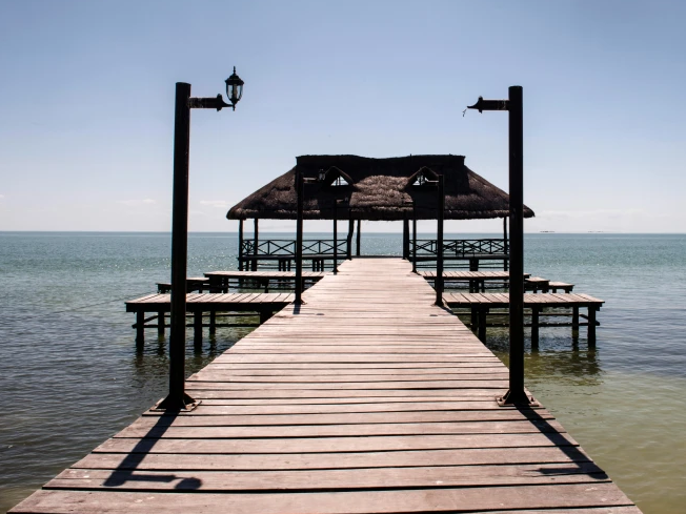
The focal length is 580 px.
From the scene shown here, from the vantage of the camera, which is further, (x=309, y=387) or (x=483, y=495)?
(x=309, y=387)

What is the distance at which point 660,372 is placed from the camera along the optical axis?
405 inches

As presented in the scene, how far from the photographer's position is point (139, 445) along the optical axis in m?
3.20

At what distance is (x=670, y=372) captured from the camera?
10260mm

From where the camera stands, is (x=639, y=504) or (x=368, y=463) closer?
(x=368, y=463)

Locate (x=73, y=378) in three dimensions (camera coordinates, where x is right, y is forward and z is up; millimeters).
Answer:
(-4534, 9846, -2051)

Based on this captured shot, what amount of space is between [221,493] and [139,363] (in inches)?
364

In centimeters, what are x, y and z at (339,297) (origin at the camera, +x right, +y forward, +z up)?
(-6, 968, -68)

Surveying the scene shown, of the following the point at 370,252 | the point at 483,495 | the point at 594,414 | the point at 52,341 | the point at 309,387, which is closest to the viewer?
the point at 483,495

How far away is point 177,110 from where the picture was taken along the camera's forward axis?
4.06 metres

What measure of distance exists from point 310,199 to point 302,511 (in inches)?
902

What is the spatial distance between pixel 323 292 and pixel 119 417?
403cm

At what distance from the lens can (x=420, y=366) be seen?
4990 mm

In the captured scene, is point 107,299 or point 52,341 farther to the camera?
point 107,299

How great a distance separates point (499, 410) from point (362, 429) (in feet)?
3.20

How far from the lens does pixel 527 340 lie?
13677 millimetres

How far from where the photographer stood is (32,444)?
6.64m

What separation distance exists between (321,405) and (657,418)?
18.6 feet

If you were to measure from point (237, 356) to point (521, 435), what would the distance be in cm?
289

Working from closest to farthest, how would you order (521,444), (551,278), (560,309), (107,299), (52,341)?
(521,444) → (52,341) → (560,309) → (107,299) → (551,278)

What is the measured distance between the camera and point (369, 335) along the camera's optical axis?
640 cm

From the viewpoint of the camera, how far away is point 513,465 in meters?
2.91

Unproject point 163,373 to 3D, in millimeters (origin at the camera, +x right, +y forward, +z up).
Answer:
(-3153, 10281, -2053)
